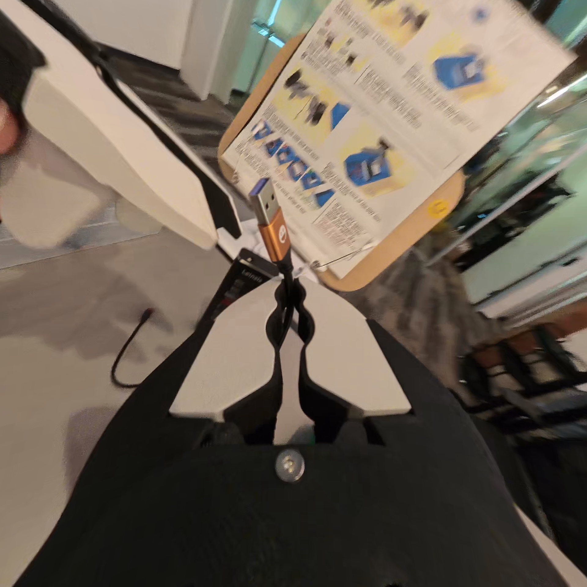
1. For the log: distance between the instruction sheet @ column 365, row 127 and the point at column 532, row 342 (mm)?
2852 millimeters
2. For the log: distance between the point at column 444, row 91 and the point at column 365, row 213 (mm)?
174 millimeters
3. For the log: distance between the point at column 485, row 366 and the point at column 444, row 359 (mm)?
465 millimeters
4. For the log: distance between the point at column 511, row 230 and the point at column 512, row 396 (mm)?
4016 millimeters
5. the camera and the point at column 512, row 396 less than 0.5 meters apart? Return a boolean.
false
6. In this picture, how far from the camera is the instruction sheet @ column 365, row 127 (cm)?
Approximately 34.4 centimeters.
